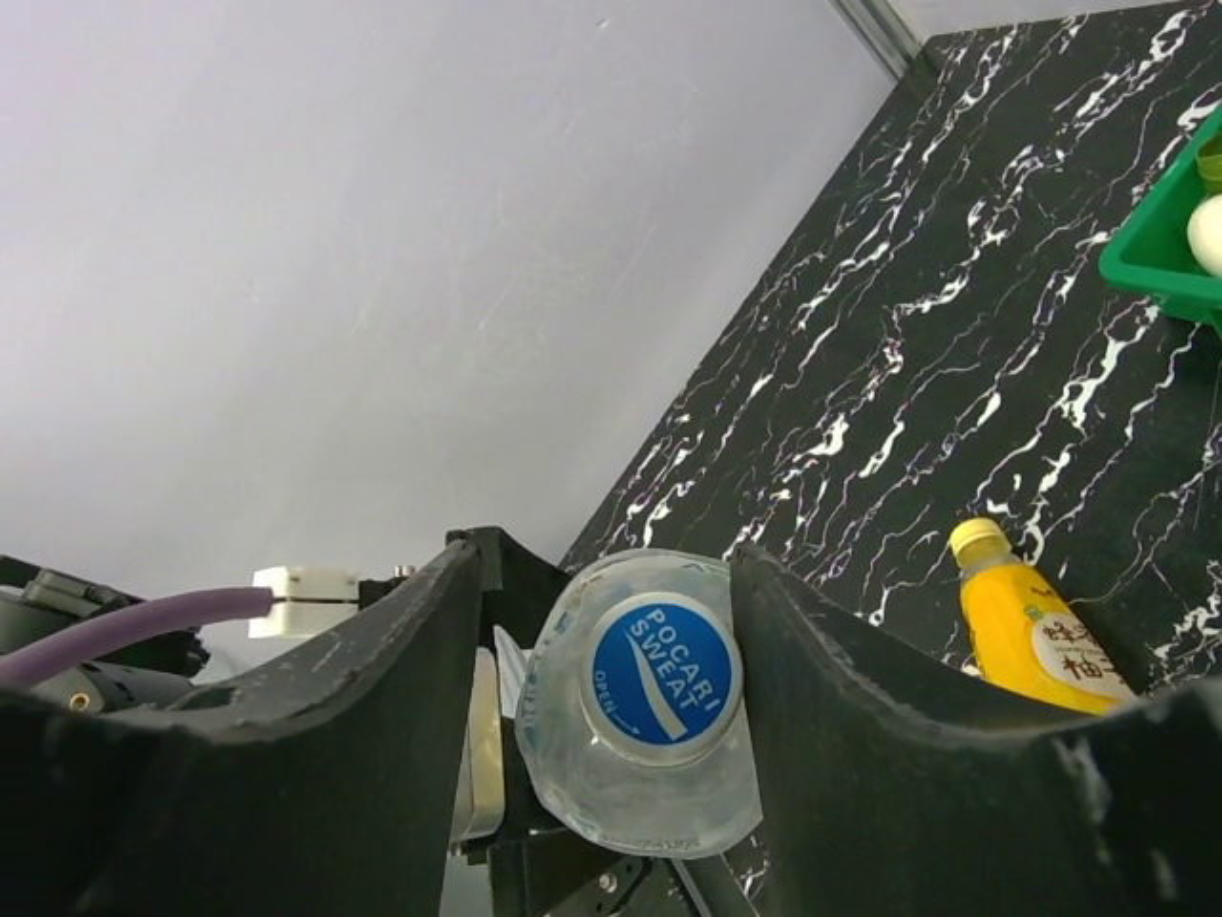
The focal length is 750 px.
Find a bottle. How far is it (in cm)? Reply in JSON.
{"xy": [634, 744], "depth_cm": 14.0}
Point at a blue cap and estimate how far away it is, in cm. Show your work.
Pixel: (663, 663)
Opposite edges: (662, 593), (662, 765)
Apparent span = 765 - 593 = 172 px
Actual span ~ 3.2 cm
Distance from the camera = focal length * actual span / apparent span = 750 * 3.2 / 172 = 14.0 cm
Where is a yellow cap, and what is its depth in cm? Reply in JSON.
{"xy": [974, 530], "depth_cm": 45.5}
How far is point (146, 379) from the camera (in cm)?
67.9
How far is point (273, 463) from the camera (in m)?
0.750
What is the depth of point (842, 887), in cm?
7.6
